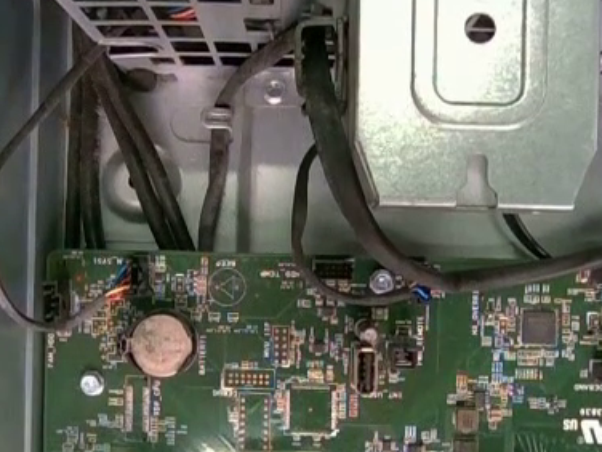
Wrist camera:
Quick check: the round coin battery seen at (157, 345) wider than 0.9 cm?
yes
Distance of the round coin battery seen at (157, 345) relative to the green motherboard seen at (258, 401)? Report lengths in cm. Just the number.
3.8
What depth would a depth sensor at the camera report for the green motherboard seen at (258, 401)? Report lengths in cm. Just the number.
20.8
